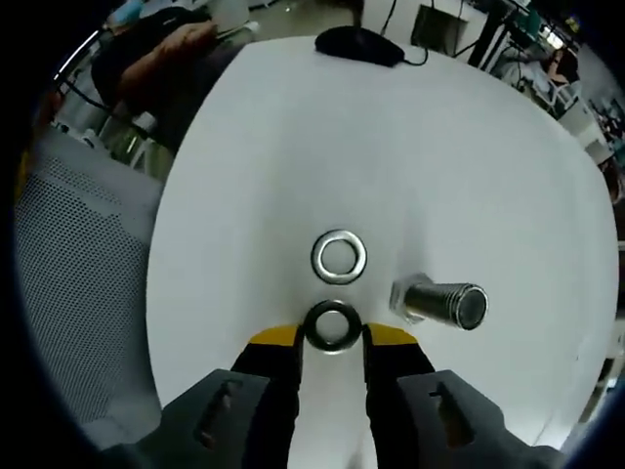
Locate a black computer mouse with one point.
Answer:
(356, 45)

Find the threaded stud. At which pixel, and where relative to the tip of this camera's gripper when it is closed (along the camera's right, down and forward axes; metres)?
(445, 302), offset (0.036, -0.028, -0.058)

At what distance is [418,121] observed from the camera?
0.159 metres

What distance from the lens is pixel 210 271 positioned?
134 mm

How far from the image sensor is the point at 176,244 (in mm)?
140

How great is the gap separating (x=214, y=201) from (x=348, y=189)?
10.5 centimetres

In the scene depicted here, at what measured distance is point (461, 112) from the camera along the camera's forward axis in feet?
0.536

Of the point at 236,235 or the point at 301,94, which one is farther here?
the point at 301,94

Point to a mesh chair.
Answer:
[72,294]

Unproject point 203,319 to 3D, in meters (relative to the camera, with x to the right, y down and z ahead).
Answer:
(-0.092, 0.064, 0.126)

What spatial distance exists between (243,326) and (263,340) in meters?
0.053

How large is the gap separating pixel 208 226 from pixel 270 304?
77 mm

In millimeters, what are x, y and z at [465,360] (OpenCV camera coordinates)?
(109, 98, 112)

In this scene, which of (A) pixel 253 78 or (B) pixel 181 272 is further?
(A) pixel 253 78

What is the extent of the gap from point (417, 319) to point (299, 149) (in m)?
0.150

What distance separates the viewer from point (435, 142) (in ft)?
0.502

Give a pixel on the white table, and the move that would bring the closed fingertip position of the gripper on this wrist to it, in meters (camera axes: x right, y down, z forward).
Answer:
(430, 156), offset (0.076, -0.120, 0.022)

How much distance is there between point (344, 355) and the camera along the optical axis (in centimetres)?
11.9

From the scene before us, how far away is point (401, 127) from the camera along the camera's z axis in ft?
0.514

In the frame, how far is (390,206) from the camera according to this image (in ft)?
0.461

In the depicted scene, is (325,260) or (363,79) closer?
(325,260)
